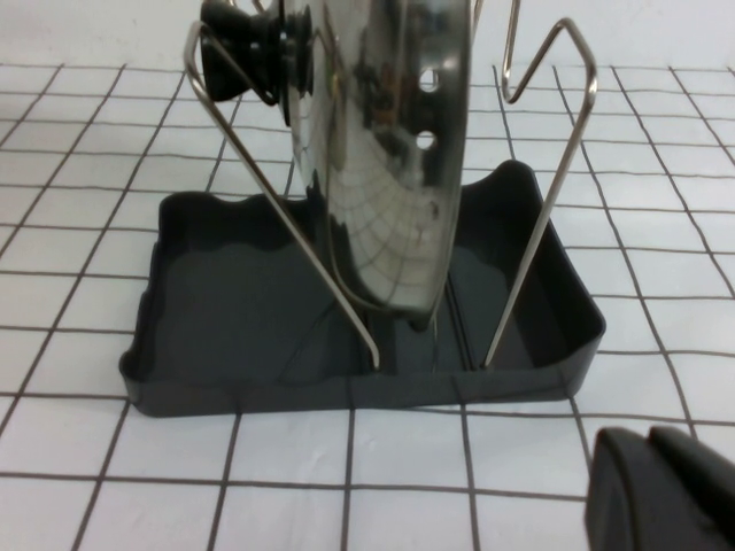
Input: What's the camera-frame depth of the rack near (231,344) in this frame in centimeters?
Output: Approx. 33.4 centimeters.
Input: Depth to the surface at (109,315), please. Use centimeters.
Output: Approx. 34.9 centimeters.
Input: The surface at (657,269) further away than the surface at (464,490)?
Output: Yep.
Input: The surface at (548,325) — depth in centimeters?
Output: Approx. 34.5 centimeters.
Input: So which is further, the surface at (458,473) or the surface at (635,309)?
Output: The surface at (635,309).
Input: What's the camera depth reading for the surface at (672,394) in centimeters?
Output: Approx. 31.5 centimeters.
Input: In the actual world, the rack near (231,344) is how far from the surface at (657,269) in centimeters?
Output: Approx. 23.4 centimeters.
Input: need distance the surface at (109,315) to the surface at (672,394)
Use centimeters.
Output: Approx. 27.2 centimeters.
